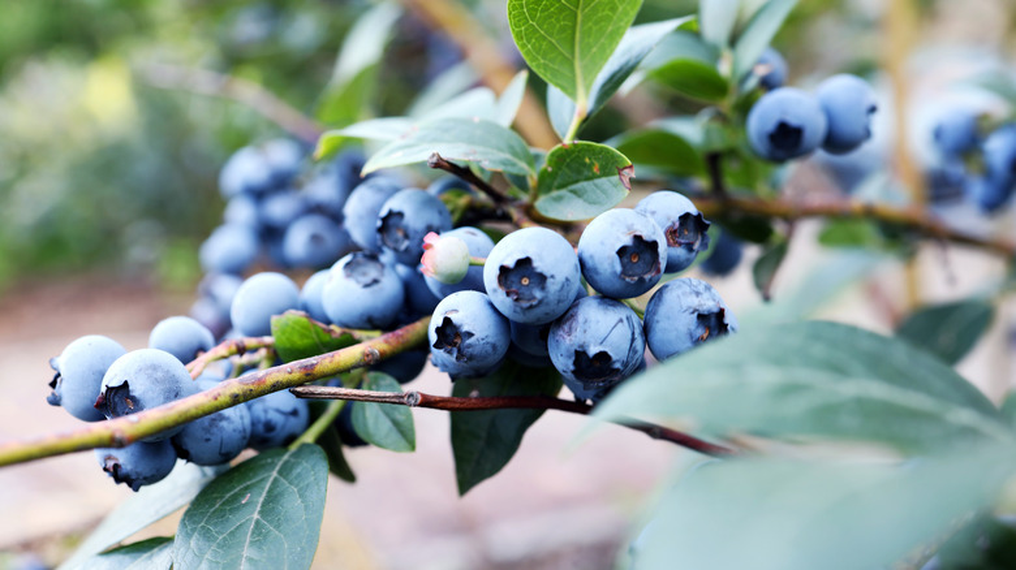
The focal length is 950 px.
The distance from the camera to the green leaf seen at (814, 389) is 11.7 centimetres.
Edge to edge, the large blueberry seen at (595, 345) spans 1.5 centimetres.
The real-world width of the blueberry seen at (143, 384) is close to 1.5 centimetres.
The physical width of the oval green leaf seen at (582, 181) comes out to 1.3 centimetres.
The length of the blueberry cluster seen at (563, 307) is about 4.5 centimetres.
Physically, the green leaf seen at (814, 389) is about 4.8 centimetres in length.
